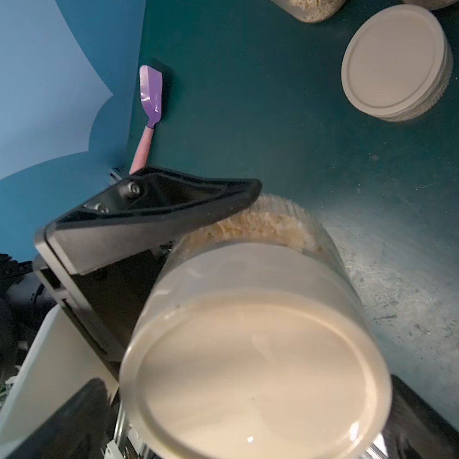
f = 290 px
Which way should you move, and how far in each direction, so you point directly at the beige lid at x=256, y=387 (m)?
Right 0.006 m; up 0.010 m.
